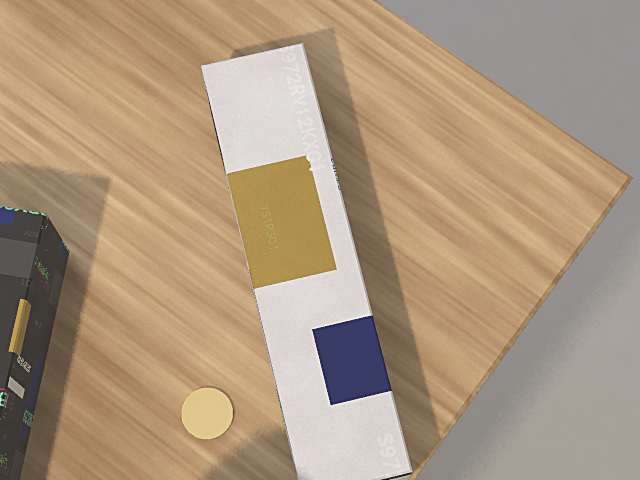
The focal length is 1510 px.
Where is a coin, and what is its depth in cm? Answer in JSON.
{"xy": [207, 413], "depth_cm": 62.8}
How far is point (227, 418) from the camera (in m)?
0.628
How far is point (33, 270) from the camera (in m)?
0.584
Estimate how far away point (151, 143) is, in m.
0.660
